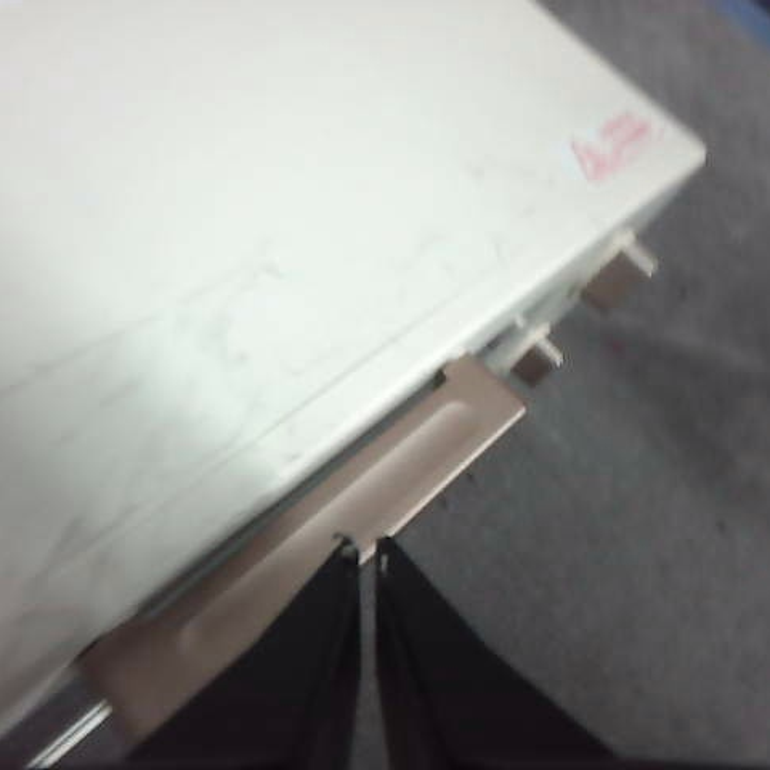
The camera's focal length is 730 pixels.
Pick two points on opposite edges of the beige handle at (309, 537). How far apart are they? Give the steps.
Actual span ≈ 13.3 cm
Edges: (107, 699), (503, 382)
Apparent span = sqrt((503 - 107)^2 + (699 - 382)^2) = 507 px
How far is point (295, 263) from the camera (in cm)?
20.6
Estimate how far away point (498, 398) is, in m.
0.216
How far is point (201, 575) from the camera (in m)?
0.172
